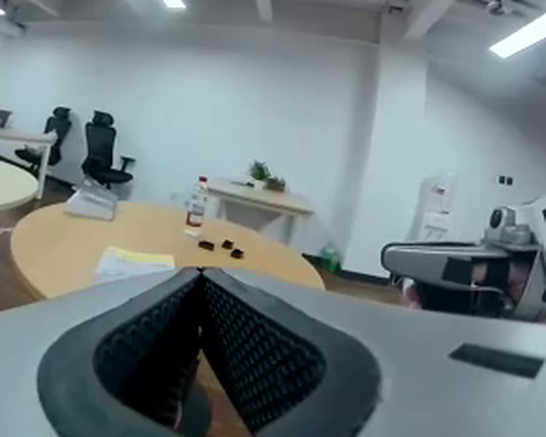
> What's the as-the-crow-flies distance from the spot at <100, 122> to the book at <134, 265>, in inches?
124.8
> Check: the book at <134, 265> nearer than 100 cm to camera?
yes
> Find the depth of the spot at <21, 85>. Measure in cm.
306.4
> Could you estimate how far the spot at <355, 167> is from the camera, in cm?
322.4
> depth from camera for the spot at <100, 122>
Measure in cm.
296.1
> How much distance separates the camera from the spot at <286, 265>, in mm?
1048
